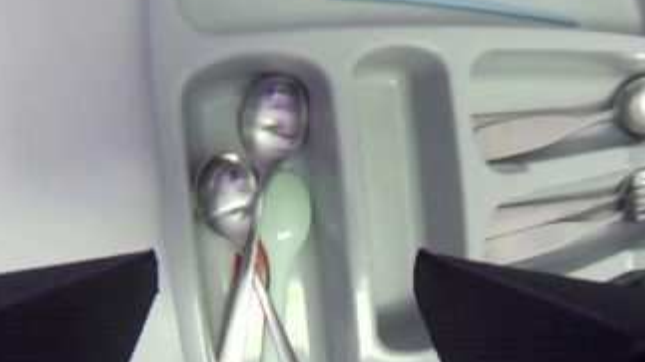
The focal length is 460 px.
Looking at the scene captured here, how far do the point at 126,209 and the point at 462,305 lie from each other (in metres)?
0.152

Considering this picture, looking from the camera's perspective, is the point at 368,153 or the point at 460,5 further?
the point at 460,5

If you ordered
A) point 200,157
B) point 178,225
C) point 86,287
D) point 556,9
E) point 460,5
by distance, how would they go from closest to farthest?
point 86,287 → point 178,225 → point 200,157 → point 460,5 → point 556,9

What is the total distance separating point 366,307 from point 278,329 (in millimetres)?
49

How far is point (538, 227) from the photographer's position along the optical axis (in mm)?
240

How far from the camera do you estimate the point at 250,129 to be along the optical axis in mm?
191

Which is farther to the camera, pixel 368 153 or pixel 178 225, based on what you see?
pixel 368 153

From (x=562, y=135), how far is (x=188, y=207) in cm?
20.9

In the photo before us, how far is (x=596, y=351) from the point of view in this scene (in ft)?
0.160

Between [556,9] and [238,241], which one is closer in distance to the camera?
[238,241]

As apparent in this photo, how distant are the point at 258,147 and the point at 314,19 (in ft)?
0.225

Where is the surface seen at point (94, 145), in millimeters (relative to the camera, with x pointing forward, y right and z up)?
(181, -100, 15)

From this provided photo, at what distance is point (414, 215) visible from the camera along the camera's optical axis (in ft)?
0.684

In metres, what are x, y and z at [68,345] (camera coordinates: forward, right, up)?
(0.064, -0.042, -0.029)

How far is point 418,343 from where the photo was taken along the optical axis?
18.3 cm

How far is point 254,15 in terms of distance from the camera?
0.199 meters

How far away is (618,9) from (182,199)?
32.7 cm

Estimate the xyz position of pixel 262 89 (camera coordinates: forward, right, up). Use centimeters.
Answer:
(18.4, -2.5, 3.8)

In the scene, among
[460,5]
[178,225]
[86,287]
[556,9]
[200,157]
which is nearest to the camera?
[86,287]

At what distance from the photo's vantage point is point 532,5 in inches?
9.73

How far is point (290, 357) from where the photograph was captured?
0.201 m

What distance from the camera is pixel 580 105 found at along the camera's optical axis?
256 mm

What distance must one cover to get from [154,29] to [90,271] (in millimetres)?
114
